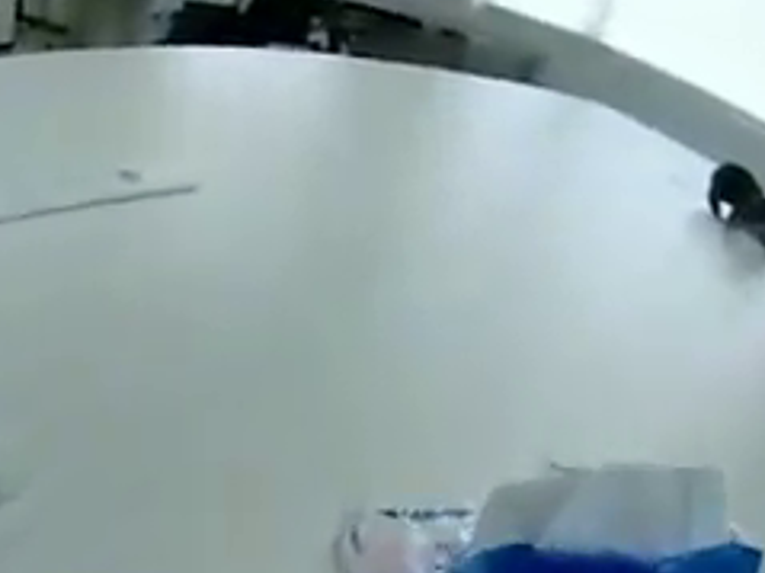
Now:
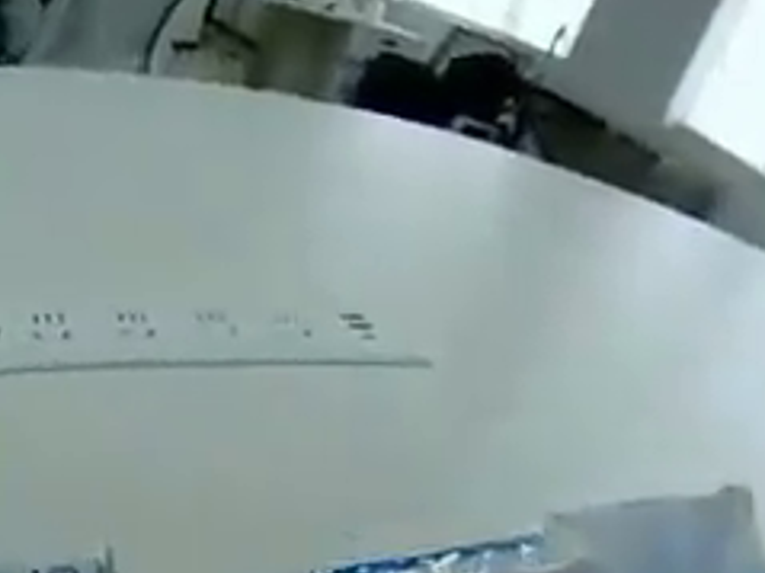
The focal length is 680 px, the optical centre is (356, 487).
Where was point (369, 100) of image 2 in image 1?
[179, 40]
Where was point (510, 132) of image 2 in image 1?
[323, 48]
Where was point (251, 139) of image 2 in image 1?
[45, 85]
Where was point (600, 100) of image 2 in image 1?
[407, 1]
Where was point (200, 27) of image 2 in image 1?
[12, 26]
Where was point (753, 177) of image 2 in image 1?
[566, 37]
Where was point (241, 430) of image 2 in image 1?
[32, 249]
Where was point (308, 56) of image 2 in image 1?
[118, 26]
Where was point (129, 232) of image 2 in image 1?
out of view
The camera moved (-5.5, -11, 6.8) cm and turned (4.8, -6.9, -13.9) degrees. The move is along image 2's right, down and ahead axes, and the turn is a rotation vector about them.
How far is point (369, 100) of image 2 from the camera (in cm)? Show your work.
Same point in image 1: (179, 40)
Lens distortion: too large to triangulate
Depth ≈ 226.7 cm
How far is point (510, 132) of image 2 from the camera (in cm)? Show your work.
Same point in image 1: (323, 48)
Lens distortion: too large to triangulate
Depth ≈ 240.4 cm
